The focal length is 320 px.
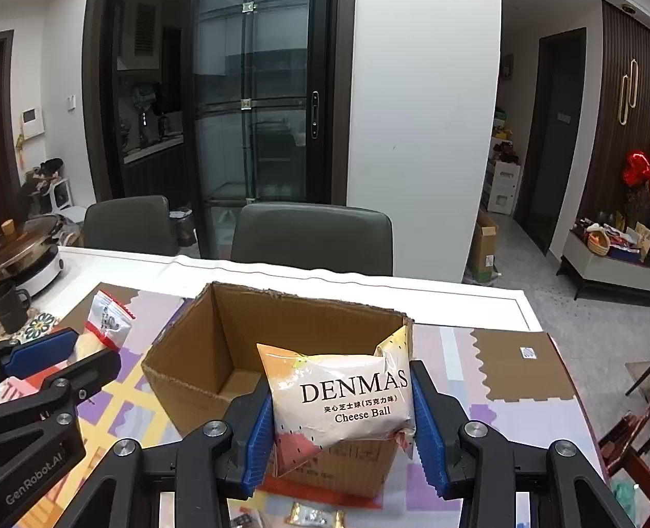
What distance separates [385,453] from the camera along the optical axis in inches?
8.06

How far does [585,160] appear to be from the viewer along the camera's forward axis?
67.82 inches

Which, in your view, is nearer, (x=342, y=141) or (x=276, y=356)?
(x=276, y=356)

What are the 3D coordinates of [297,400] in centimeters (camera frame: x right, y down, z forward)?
(-0.9, 4.2, 9.2)

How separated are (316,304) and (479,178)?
1.201m

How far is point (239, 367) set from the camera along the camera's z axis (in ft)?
1.408

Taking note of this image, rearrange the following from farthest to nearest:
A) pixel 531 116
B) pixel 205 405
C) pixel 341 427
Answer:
1. pixel 531 116
2. pixel 205 405
3. pixel 341 427

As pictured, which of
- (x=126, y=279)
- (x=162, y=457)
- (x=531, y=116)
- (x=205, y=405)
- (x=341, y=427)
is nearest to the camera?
(x=162, y=457)

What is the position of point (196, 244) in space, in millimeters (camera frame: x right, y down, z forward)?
(-992, -161, 2306)

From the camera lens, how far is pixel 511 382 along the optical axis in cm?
40.1

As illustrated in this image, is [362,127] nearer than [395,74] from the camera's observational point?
No

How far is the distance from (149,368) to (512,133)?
406.3cm

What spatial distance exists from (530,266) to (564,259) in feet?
1.012

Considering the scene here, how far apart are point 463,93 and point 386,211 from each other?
2.081 feet

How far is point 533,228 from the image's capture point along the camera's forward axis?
2746mm

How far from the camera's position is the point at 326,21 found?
3.615 feet

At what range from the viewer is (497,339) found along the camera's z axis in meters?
0.491

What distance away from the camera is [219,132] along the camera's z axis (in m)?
1.459

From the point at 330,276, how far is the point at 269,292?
0.321 m

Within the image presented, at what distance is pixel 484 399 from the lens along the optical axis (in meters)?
0.382

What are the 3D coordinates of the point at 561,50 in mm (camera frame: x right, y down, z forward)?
(2209, -2133, 1894)

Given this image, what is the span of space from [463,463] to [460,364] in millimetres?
436
